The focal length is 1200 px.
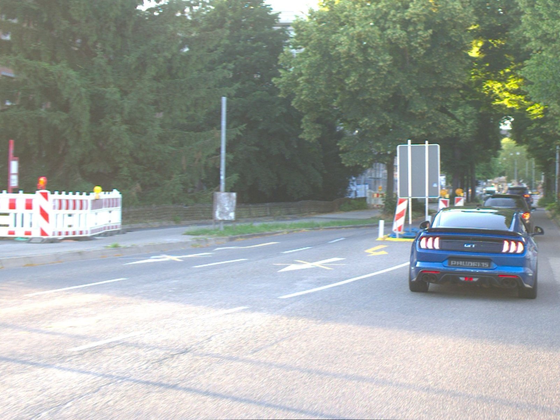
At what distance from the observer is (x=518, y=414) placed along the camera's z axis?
337 inches

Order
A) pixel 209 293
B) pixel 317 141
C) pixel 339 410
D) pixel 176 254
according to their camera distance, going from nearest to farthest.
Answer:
1. pixel 339 410
2. pixel 209 293
3. pixel 176 254
4. pixel 317 141

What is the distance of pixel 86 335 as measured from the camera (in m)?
12.1

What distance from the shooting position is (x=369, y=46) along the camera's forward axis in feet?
167

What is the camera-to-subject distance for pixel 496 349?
1194 centimetres

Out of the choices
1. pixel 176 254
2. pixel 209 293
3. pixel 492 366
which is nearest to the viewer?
pixel 492 366

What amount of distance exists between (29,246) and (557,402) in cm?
1700

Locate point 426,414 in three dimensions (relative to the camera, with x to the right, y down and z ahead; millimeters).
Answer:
(1041, 1442, 8500)

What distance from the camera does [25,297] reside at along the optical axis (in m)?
15.9

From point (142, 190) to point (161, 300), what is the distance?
2586 centimetres

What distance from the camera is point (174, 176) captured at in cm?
4334

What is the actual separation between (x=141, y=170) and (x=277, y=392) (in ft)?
111

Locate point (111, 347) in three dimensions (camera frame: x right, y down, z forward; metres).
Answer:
(-1.58, 1.27, 11.26)

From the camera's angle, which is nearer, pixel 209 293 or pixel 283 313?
pixel 283 313

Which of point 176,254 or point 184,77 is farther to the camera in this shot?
point 184,77

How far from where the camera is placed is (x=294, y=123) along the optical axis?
6325 centimetres

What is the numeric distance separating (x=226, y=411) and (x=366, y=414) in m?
0.99

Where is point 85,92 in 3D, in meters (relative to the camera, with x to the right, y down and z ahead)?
(-6.29, -3.78, 38.99)

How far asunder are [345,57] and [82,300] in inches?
1508

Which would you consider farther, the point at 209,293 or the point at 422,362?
the point at 209,293

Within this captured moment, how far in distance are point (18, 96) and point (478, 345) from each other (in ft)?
111

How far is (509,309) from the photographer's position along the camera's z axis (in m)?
16.5

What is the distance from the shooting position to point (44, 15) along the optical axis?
43858 mm
